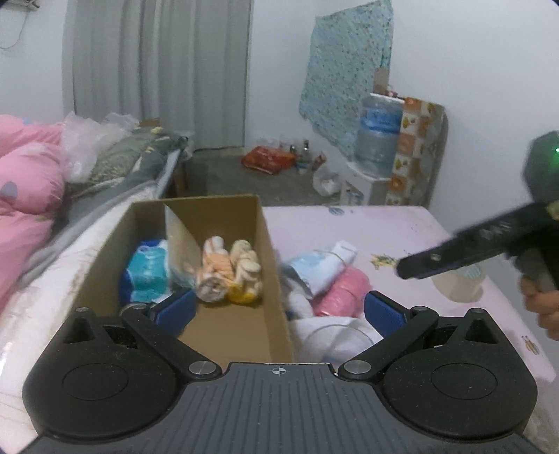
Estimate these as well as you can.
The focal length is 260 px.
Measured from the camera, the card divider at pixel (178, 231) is 0.356 metres away.
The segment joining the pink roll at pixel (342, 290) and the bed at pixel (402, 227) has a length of 0.319 metres.
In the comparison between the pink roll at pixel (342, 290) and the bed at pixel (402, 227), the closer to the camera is the pink roll.
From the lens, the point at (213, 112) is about 2.516 metres away.
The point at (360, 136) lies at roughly 1.196 metres from the camera.
